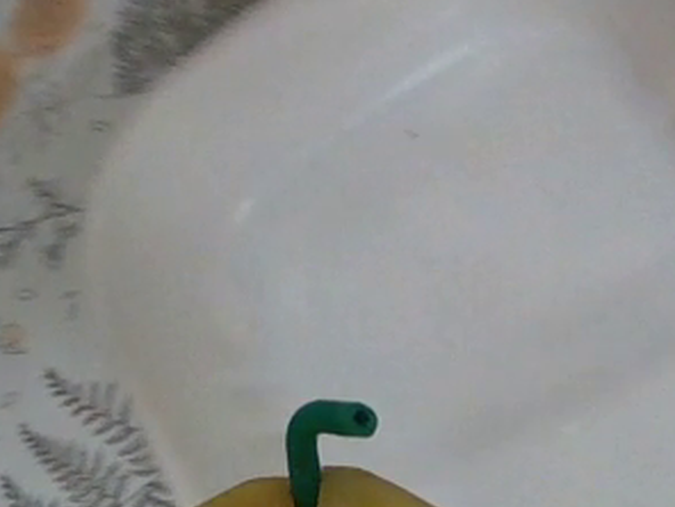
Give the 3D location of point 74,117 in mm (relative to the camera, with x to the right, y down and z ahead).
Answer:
(-92, -48, 305)

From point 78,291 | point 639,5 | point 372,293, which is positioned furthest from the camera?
point 78,291

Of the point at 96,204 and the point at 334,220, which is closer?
the point at 96,204

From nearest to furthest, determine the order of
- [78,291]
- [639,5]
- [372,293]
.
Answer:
[639,5]
[372,293]
[78,291]

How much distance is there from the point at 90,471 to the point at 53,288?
0.201 ft

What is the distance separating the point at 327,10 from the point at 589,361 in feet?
0.386

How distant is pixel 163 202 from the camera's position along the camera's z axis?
24.0 centimetres

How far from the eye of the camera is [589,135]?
0.254 metres

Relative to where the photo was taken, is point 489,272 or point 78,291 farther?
point 78,291

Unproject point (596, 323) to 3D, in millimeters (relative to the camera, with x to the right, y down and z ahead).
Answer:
(70, 19, 247)

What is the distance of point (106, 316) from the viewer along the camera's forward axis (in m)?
0.217

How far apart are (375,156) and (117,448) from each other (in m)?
0.122

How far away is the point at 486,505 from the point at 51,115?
0.193 m

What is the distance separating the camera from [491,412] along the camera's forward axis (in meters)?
0.251

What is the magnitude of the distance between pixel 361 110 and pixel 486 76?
3.8 centimetres

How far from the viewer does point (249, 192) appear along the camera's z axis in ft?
0.876

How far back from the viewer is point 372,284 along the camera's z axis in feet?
0.869

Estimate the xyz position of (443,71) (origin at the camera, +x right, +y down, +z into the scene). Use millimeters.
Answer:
(31, -54, 263)

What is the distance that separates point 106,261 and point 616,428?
0.141 meters

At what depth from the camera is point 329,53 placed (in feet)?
0.784

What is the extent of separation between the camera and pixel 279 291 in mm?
271

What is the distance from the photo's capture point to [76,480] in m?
0.283

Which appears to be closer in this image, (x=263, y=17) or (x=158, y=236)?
(x=263, y=17)
